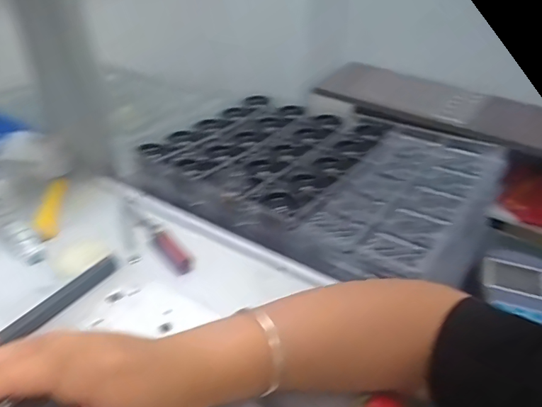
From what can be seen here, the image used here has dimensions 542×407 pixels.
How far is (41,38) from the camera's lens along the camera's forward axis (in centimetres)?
56.7

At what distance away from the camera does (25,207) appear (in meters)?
0.557

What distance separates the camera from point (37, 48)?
0.583m

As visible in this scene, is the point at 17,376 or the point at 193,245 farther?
the point at 193,245

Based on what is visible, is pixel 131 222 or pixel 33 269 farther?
pixel 131 222

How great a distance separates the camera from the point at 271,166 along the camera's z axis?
622 millimetres

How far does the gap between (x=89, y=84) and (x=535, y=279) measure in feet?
2.101

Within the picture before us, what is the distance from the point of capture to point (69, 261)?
494 millimetres

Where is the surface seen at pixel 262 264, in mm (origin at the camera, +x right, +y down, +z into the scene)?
(-9, 65, 511)

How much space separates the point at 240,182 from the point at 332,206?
0.384ft

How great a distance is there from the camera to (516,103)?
1.201 meters

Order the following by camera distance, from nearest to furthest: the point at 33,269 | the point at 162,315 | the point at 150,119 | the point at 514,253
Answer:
the point at 162,315, the point at 33,269, the point at 514,253, the point at 150,119

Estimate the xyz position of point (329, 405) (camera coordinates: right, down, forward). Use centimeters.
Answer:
(4.6, 15.9, 37.7)

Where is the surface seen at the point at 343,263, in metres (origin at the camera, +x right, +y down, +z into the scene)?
(0.073, 0.060, 0.481)

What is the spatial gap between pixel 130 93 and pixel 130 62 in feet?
0.232

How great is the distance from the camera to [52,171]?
0.606 meters

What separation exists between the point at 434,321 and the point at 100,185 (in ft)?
1.435

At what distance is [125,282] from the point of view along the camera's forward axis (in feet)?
1.391

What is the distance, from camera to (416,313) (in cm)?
38.5

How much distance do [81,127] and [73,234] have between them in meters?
0.164

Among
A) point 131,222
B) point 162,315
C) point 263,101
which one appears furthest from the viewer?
point 263,101

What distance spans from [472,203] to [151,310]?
0.380 metres

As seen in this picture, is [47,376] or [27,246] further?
[27,246]
